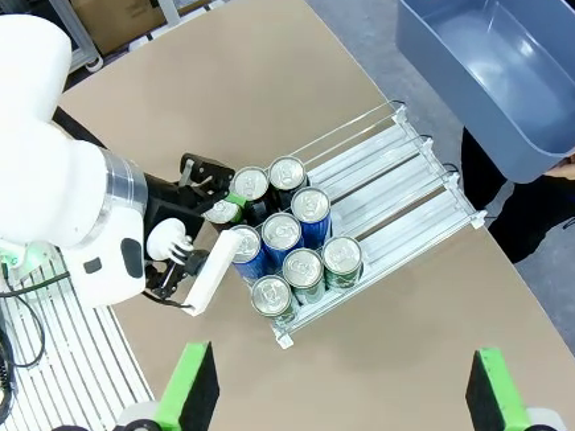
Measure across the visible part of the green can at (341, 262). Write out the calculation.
Actual size ≈ 4.6 cm
Opposite edges: (324, 264), (361, 261)
Apparent size = sqrt((361 - 324)^2 + (264 - 261)^2) = 37 px
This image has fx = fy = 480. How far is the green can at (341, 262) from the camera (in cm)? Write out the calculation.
Distance from the camera = focal length * actual size / apparent size = 480 * 4.6 / 37 = 59.7 cm
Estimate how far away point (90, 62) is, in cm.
184.0
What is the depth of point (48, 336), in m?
0.835
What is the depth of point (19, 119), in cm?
26.4
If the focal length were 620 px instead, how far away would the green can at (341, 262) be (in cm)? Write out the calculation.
Distance from the camera = focal length * actual size / apparent size = 620 * 4.6 / 37 = 77.1 cm
